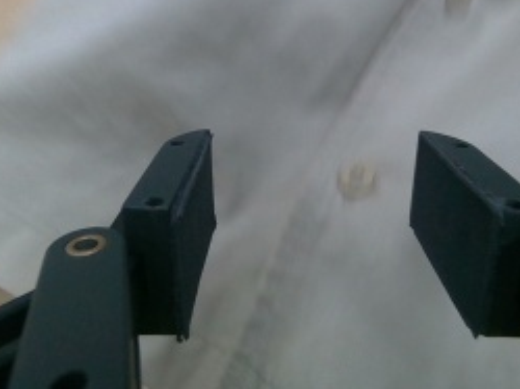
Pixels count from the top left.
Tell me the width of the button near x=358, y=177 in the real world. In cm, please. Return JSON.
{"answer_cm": 1.2}
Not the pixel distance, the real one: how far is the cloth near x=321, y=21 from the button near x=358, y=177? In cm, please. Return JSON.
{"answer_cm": 6.4}
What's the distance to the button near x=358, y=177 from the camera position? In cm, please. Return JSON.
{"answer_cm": 14.3}
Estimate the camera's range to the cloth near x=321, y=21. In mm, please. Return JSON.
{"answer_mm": 172}
